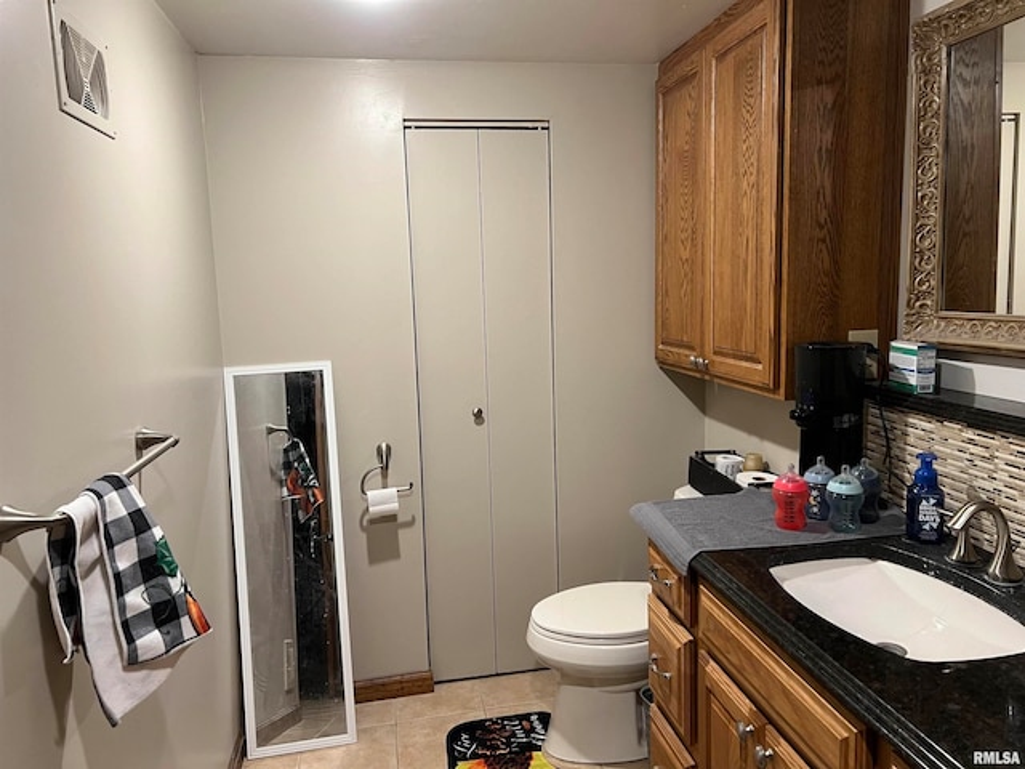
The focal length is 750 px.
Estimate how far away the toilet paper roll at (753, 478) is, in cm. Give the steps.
Endpoints: (734, 479), (775, 479)
Actual size ≈ 12.5 cm
Size in the image = 775 − 734 = 41 px
Depth = focal length × actual size / size in the image = 750 × 12.5 / 41 = 228.7 cm
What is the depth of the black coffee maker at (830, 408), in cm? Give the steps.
Endpoints: (843, 342), (834, 471)
Actual size ≈ 32.4 cm
Size in the image = √((843 − 834)² + (471 − 342)²) = 129 px
Depth = focal length × actual size / size in the image = 750 × 32.4 / 129 = 188.4 cm
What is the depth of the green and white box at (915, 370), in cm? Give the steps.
Endpoints: (914, 341), (914, 393)
Actual size ≈ 12.3 cm
Size in the image = 393 − 341 = 52 px
Depth = focal length × actual size / size in the image = 750 × 12.3 / 52 = 177.4 cm
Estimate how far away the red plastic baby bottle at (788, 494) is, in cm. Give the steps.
Endpoints: (790, 464), (790, 530)
Actual size ≈ 15.7 cm
Size in the image = 530 − 464 = 66 px
Depth = focal length × actual size / size in the image = 750 × 15.7 / 66 = 178.4 cm
